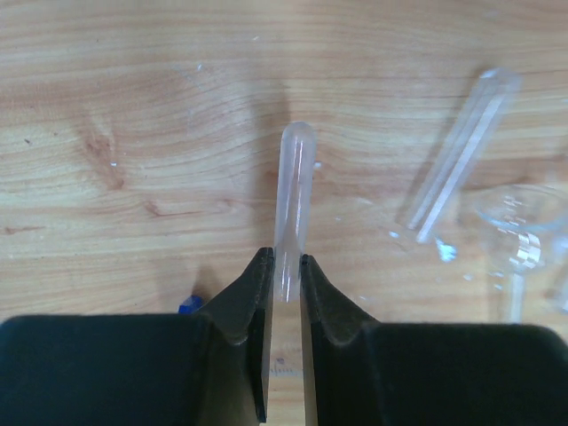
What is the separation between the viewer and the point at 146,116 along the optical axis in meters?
0.147

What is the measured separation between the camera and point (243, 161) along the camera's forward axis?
6.10 inches

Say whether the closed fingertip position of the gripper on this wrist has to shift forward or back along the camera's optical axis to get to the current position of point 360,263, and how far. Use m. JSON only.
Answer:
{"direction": "forward", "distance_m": 0.026}

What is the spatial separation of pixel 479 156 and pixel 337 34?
80mm

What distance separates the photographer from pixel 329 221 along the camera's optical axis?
0.166 m

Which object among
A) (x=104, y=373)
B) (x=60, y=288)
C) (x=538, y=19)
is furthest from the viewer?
(x=60, y=288)

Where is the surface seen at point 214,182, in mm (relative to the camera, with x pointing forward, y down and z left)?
(159, -15, 34)

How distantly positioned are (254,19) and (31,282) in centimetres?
17.8

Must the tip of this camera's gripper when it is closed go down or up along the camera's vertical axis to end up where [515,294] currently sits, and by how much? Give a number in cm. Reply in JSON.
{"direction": "down", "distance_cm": 2.3}

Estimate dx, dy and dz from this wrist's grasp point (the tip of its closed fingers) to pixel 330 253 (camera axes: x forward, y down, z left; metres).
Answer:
(0.024, 0.000, -0.021)

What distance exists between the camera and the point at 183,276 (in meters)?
0.182

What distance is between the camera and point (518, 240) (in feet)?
0.548

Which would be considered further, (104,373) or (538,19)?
(538,19)

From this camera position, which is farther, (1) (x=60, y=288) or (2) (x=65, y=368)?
(1) (x=60, y=288)

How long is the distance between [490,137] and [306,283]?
0.346 feet

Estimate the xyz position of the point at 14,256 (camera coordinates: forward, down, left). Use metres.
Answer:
(0.180, 0.021, 0.144)

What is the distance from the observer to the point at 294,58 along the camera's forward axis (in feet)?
0.447

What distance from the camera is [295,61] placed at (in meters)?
0.137

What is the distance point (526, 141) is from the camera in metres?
0.147

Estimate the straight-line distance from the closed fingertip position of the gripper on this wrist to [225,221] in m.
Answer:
0.039

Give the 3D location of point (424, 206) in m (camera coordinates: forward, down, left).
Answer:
(0.161, -0.005, -0.063)

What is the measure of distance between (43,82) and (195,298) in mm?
119

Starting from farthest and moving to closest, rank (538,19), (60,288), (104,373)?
(60,288) > (538,19) > (104,373)

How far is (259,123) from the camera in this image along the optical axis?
147 millimetres

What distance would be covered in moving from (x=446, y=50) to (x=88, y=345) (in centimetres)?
15.0

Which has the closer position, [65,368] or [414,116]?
[65,368]

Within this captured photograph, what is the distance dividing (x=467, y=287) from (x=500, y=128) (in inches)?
3.23
